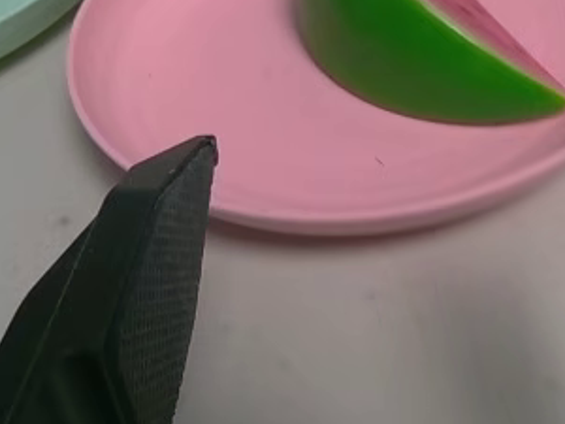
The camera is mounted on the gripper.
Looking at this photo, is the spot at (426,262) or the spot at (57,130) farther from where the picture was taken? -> the spot at (57,130)
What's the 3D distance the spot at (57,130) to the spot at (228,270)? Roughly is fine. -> 84 mm
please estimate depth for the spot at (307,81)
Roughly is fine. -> 232 mm
